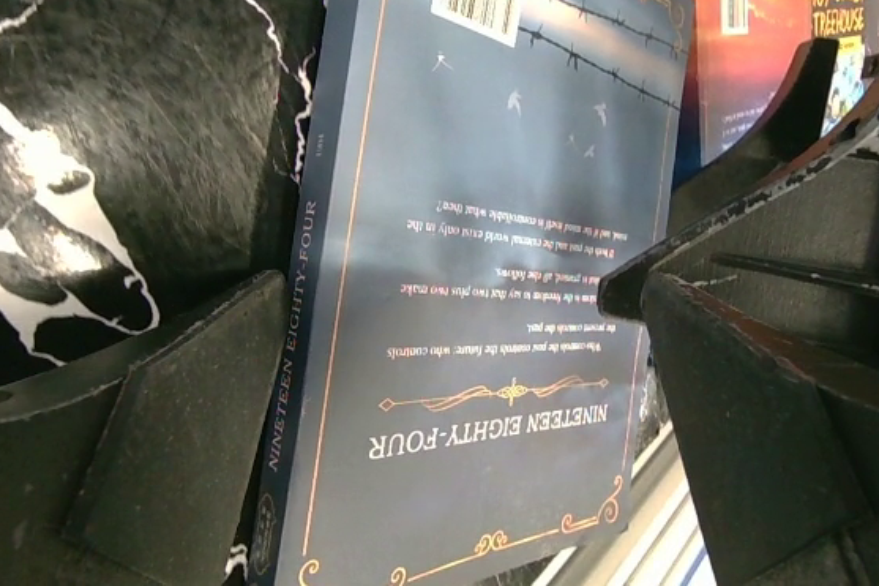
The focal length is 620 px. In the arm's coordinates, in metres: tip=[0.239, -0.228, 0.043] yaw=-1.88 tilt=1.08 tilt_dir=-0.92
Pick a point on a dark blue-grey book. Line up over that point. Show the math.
Dark blue-grey book: at (453, 420)
Going straight down, the gripper lands at: (416, 282)
Gap right in the image: about 0.015 m
Gap up in the image: about -0.041 m
Image right, in the arm's axes = (cos(yaw), sin(yaw)) = (cos(-1.88), sin(-1.88)) = (-0.304, -0.953)
Image up, in the arm's axes = (-sin(yaw), cos(yaw)) = (0.953, -0.304)
Move = gap right * image right + gap up * image up = 0.015 * (-0.304, -0.953) + (-0.041) * (0.953, -0.304) = (-0.044, -0.002) m
Goal = tip + move = (0.239, -0.228) + (-0.044, -0.002) = (0.195, -0.230) m
Distance to move = sqrt((-0.044)^2 + (-0.002)^2) = 0.044 m
Already lined up (within 0.02 m)? 0.044 >= 0.02, so no
